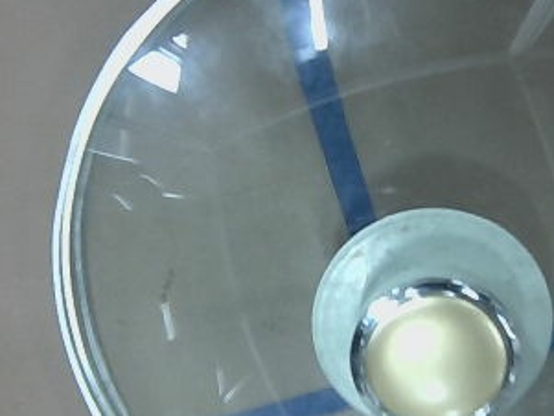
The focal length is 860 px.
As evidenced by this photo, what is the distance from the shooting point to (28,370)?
0.306 metres

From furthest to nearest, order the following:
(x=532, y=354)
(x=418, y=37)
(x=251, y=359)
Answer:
(x=251, y=359) → (x=418, y=37) → (x=532, y=354)

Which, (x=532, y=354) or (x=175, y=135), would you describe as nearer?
(x=532, y=354)

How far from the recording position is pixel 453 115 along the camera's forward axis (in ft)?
0.867

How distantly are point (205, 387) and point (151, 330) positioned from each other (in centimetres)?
2.7

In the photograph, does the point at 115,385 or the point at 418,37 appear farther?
the point at 115,385

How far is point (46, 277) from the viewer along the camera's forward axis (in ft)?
0.973

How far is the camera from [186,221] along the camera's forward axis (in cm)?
28.4

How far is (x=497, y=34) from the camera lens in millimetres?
256

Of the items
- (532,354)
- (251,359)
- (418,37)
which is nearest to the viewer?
(532,354)

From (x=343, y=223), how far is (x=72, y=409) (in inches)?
4.53

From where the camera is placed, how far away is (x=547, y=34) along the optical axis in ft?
0.834

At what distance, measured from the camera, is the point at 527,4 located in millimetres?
253

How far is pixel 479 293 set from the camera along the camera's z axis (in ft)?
0.708

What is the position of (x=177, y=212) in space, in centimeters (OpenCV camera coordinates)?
(-3.1, 0.2, 28.4)

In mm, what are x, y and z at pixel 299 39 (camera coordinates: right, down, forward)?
(7, -51, 265)

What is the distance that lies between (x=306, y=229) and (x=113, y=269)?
64mm

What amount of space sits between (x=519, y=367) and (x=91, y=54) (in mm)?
159

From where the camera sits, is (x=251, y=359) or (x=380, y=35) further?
(x=251, y=359)

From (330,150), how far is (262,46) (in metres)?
0.037

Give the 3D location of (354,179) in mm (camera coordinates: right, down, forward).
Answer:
(25, -9, 274)

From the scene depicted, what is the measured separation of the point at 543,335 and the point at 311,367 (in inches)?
3.34

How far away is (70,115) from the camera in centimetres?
28.1
